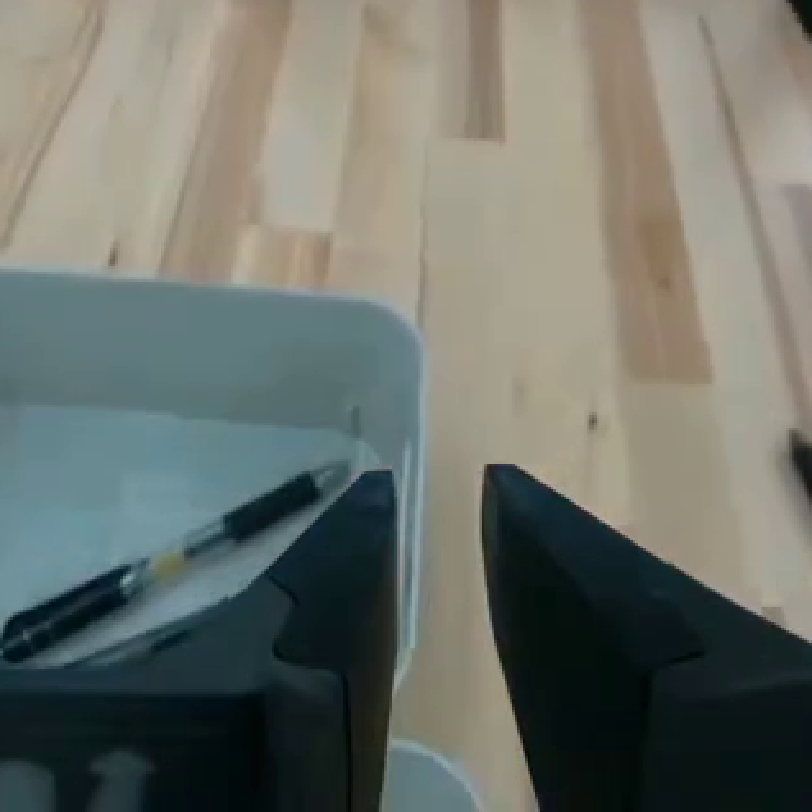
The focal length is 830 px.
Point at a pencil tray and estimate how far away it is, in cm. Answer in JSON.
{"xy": [39, 416], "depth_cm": 34.2}
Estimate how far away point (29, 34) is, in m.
0.505
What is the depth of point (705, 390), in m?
0.368
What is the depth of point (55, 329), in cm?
30.6
